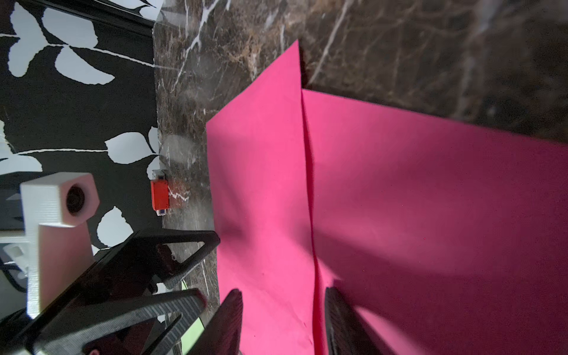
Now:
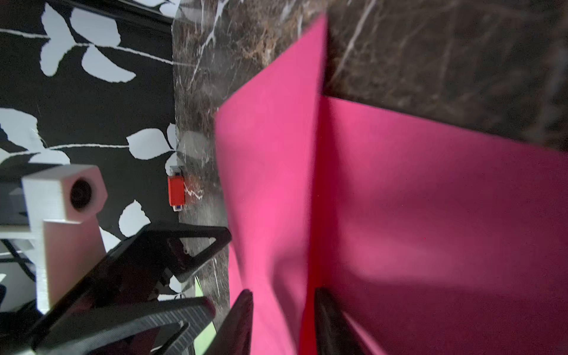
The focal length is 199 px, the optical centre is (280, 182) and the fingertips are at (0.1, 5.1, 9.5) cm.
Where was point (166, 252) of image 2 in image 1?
[155, 258]
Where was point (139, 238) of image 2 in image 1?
[128, 245]
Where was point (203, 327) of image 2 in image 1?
[195, 318]
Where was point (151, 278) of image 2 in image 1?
[140, 285]
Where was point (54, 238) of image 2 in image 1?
[49, 241]
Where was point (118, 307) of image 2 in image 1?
[114, 302]
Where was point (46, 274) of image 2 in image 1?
[39, 277]
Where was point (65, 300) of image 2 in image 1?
[56, 303]
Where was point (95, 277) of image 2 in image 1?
[85, 282]
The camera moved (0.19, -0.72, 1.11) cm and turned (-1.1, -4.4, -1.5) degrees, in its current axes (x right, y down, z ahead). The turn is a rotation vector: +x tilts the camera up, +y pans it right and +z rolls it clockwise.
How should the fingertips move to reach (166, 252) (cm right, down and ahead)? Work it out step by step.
Match in image 1: (155, 258)
Lens distortion: small
With the camera's turn undone = (155, 258) rotated by (1.1, 4.4, 1.5) degrees = (174, 248)
Disparity in x = 174 − 166 = 8 px, too small to triangulate
Estimated depth ≈ 18.7 cm
Right of the camera ≈ -10.7 cm
Down from the camera ≈ 6.1 cm
Offset = (right, down, depth) − fingertips = (-10.7, 6.1, 18.7) − (0.1, 5.1, 9.5) = (-10.8, 1.0, 9.2) cm
If I closed now, would that point be between the fingertips? no
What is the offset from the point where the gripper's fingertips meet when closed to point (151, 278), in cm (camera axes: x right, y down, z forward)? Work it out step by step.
Match in image 1: (140, 285)
Lens distortion: small
With the camera's turn undone = (140, 285) rotated by (1.1, 4.4, 1.5) degrees = (160, 272)
Disparity in x = 160 − 151 = 9 px, too small to triangulate
Estimated depth ≈ 17.6 cm
Right of the camera ≈ -11.4 cm
Down from the camera ≈ 8.0 cm
Offset = (right, down, depth) − fingertips = (-11.4, 8.0, 17.6) − (0.1, 5.1, 9.5) = (-11.5, 2.9, 8.1) cm
If I closed now, would that point be between the fingertips? no
